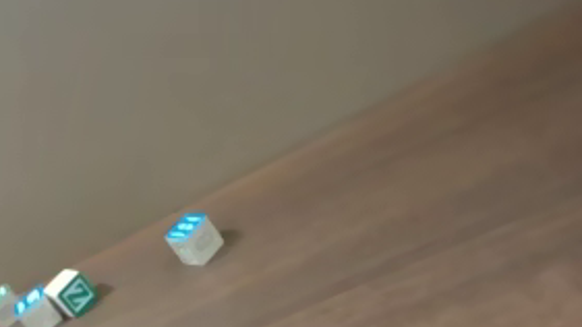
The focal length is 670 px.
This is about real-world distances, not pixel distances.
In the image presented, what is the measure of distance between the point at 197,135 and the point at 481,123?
25.1 centimetres

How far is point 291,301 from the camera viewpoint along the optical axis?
441 mm

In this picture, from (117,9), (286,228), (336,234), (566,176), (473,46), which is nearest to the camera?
(566,176)

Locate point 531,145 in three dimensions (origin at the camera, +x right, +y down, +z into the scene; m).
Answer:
(0.151, -0.011, 0.460)

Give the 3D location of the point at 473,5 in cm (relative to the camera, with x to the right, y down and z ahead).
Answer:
(15.0, -13.3, 59.9)

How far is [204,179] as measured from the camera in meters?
0.647

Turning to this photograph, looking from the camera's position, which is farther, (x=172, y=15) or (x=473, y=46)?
(x=473, y=46)

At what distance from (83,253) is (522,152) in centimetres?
43.0

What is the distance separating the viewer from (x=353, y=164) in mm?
557

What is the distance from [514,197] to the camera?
0.423 m

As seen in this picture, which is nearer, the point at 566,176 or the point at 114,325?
the point at 566,176

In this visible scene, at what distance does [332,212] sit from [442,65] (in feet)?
0.634

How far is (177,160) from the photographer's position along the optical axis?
63.6cm

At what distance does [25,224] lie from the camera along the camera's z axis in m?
0.652

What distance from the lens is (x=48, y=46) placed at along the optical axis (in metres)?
0.577

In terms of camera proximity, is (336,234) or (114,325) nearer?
(336,234)

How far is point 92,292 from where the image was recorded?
1.911ft

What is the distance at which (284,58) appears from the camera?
1.980ft

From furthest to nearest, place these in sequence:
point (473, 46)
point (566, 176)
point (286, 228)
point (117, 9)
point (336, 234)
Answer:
point (473, 46)
point (117, 9)
point (286, 228)
point (336, 234)
point (566, 176)

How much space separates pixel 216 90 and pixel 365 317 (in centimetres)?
28.7

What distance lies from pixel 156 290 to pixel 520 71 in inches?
13.07

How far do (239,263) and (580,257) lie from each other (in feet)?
0.789

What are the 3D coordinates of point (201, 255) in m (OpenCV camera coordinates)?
(-0.073, 0.074, 0.538)
